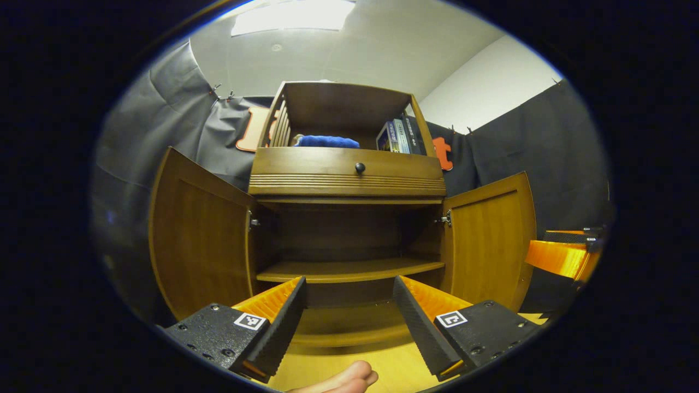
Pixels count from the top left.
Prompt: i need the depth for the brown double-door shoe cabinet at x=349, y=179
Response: 0.418 m

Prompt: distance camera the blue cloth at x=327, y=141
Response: 0.463 m

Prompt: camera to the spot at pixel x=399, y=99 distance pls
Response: 0.619 m

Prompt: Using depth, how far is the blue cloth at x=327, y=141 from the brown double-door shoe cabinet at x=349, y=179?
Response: 0.149 m

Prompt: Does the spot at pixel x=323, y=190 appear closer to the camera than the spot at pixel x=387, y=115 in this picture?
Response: Yes

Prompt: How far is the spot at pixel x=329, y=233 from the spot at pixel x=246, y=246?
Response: 0.408 m

